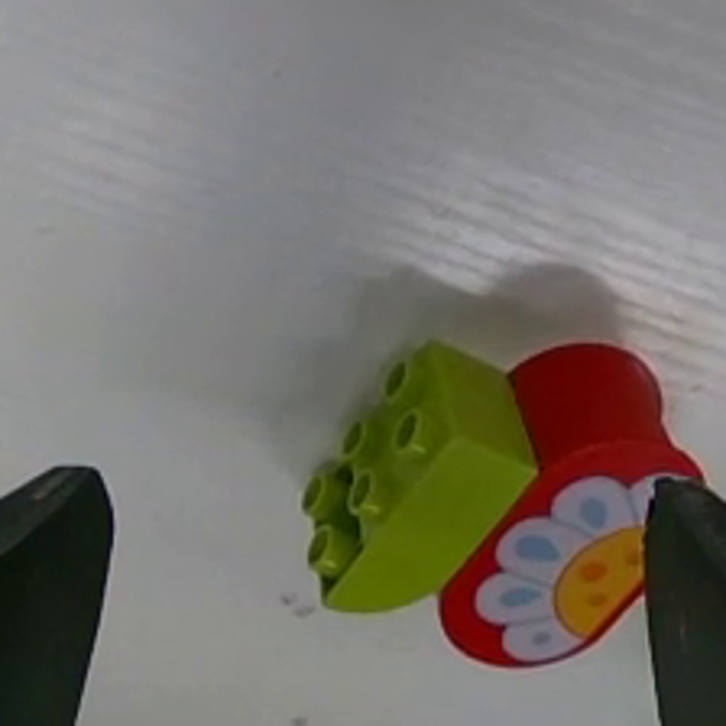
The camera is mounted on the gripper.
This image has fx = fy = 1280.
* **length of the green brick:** 56 millimeters
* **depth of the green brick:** 232 millimeters
